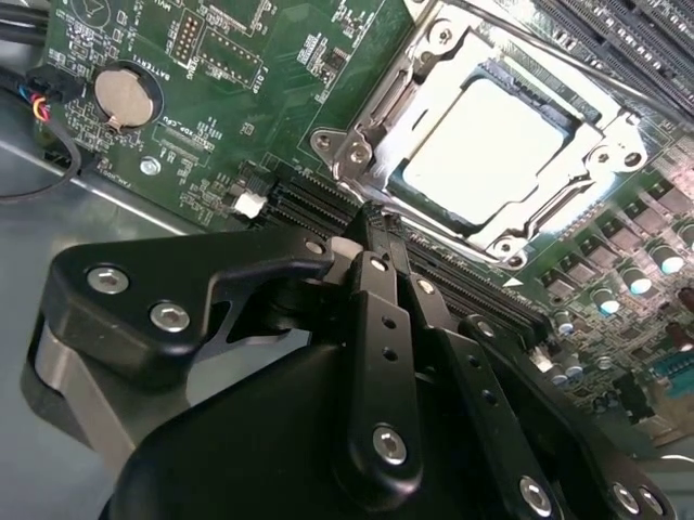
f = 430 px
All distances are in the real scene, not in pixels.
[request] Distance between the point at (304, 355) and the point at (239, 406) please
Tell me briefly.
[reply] Roughly 0.8 inches.
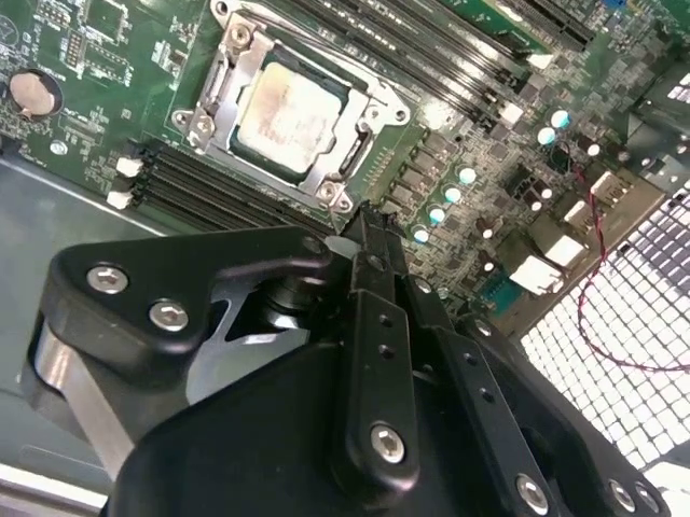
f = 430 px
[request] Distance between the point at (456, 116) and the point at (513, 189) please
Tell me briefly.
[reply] Roughly 2.0 inches.
